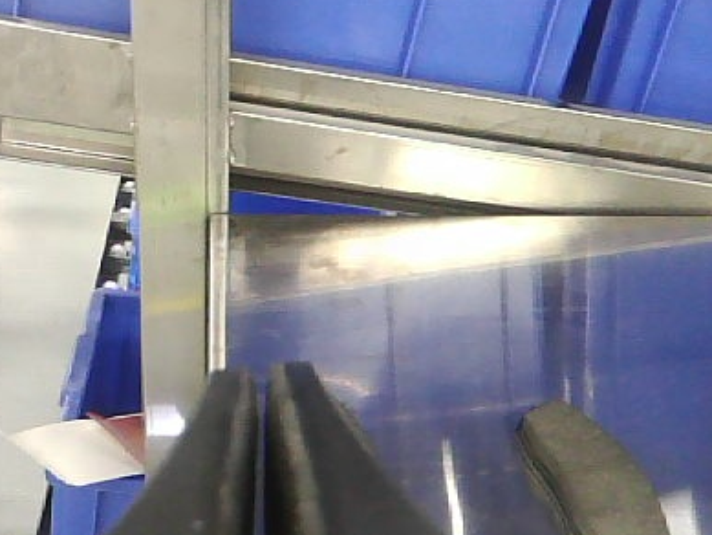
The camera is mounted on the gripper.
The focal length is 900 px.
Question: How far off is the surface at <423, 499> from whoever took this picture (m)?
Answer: 0.381 m.

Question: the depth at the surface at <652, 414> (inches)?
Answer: 17.5 in.

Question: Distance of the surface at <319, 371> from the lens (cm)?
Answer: 46.3 cm.

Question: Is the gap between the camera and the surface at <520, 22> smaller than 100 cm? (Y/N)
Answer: Y.

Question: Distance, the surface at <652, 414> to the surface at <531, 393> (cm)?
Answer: 5.3 cm.

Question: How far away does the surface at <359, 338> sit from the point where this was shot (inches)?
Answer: 19.4 in.

